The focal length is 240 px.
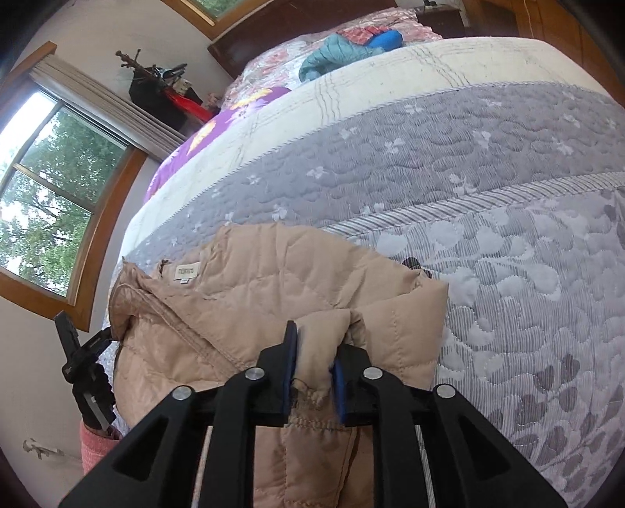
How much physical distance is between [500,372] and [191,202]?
0.498 m

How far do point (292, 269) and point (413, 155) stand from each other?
15.0 cm

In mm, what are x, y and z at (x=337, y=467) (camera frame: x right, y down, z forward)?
(14, 116, 100)

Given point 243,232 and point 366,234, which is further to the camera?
point 243,232

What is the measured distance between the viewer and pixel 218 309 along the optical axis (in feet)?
0.583

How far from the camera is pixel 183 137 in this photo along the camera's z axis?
65.54 inches

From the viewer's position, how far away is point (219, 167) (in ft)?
1.293

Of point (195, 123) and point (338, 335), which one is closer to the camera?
point (338, 335)

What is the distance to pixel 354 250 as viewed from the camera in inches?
7.02

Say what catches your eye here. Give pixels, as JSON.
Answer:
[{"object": "white neck label", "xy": [186, 270]}]

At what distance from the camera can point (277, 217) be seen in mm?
253

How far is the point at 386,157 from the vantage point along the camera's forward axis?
202 millimetres

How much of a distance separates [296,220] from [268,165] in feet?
0.396

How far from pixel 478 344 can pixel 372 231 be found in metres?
0.118

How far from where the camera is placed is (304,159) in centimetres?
26.4

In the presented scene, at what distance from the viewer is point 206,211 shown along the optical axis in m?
0.353

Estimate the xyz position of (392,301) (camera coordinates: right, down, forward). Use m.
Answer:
(0.044, 0.020, 0.126)

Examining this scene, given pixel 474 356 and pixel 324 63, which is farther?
pixel 324 63
